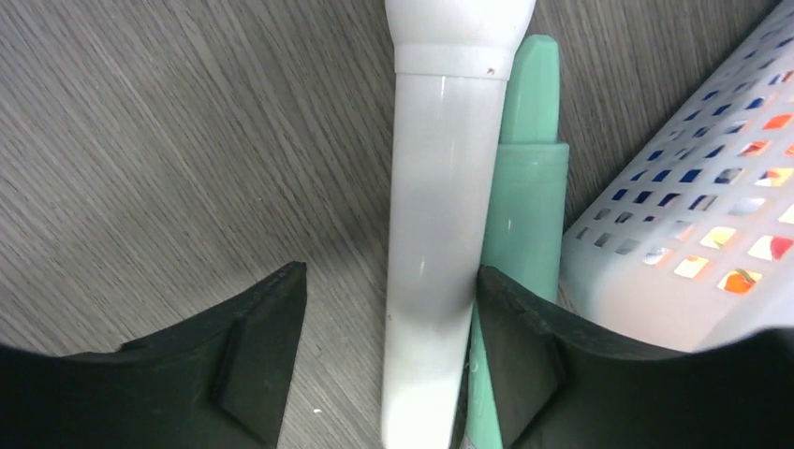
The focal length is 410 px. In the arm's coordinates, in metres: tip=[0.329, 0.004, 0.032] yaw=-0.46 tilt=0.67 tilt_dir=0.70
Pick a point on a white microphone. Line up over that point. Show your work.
White microphone: pixel (435, 187)
Spot straight below the gripper: (390, 275)
Error right in the image ≈ 0.010 m
Error up in the image ≈ 0.035 m
Image right, in the arm's axes = (cos(yaw), sin(yaw)) = (cos(-0.46), sin(-0.46)) = (0.896, -0.444)
Image up, in the arm's axes = (-sin(yaw), cos(yaw)) = (0.444, 0.896)
Move = error right · image right + error up · image up = 0.010 · (0.896, -0.444) + 0.035 · (0.444, 0.896) = (0.025, 0.027) m
New position = tip + move = (0.329, 0.004) + (0.025, 0.027) = (0.354, 0.031) m
Length of the move = √(0.025² + 0.027²) = 0.037 m
Lined up to begin with (within 0.02 m)? 0.037 ≥ 0.02, so no
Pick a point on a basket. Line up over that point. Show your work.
Basket: pixel (674, 225)
Spot straight below the gripper: (390, 275)
Error right in the image ≈ 0.081 m
Error up in the image ≈ 0.023 m
Image right, in the arm's axes = (cos(yaw), sin(yaw)) = (cos(-0.46), sin(-0.46)) = (0.896, -0.444)
Image up, in the arm's axes = (-sin(yaw), cos(yaw)) = (0.444, 0.896)
Move = error right · image right + error up · image up = 0.081 · (0.896, -0.444) + 0.023 · (0.444, 0.896) = (0.083, -0.015) m
New position = tip + move = (0.329, 0.004) + (0.083, -0.015) = (0.412, -0.011) m
Length of the move = √(0.083² + (-0.015)²) = 0.084 m
Lined up to begin with (within 0.02 m)? 0.084 ≥ 0.02, so no
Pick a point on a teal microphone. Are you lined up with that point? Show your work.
Teal microphone: pixel (531, 196)
Spot straight below the gripper: (390, 275)
Error right in the image ≈ 0.047 m
Error up in the image ≈ 0.030 m
Image right, in the arm's axes = (cos(yaw), sin(yaw)) = (cos(-0.46), sin(-0.46)) = (0.896, -0.444)
Image up, in the arm's axes = (-sin(yaw), cos(yaw)) = (0.444, 0.896)
Move = error right · image right + error up · image up = 0.047 · (0.896, -0.444) + 0.030 · (0.444, 0.896) = (0.055, 0.006) m
New position = tip + move = (0.329, 0.004) + (0.055, 0.006) = (0.384, 0.010) m
Length of the move = √(0.055² + 0.006²) = 0.055 m
Lined up (within 0.02 m)? 0.055 ≥ 0.02, so no
